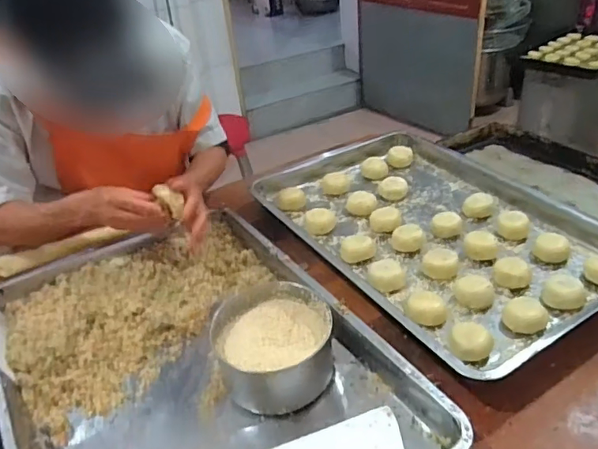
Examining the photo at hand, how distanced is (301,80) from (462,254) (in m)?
2.171

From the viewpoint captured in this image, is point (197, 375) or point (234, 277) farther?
point (234, 277)

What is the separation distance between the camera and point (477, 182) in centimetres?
98.9

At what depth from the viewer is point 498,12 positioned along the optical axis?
2.426 meters

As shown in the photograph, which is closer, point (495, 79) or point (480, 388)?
point (480, 388)

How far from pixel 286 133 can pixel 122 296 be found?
6.828ft

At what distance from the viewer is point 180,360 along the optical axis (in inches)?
27.18

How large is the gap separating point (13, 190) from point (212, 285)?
355 millimetres

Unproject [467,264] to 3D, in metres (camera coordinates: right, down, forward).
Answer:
(0.262, 0.062, 0.796)

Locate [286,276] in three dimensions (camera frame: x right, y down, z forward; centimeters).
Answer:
(-1.8, 7.6, 77.1)

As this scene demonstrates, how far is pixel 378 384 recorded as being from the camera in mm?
608

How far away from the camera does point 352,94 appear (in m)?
2.815

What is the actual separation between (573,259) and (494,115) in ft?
6.749

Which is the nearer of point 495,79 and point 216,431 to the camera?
point 216,431

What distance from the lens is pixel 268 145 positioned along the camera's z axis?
107.89 inches

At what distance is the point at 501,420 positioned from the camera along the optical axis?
56.1 cm

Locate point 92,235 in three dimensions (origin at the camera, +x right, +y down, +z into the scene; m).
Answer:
(-0.352, 0.020, 0.916)

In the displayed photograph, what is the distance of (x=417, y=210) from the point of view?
0.929 metres

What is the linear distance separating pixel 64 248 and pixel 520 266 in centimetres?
73.2

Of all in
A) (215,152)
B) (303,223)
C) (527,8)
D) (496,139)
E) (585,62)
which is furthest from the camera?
(527,8)

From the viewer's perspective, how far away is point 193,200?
30.31 inches

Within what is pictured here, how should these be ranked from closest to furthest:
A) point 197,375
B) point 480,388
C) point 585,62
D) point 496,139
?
point 480,388 < point 197,375 < point 496,139 < point 585,62

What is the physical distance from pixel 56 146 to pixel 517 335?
0.790m
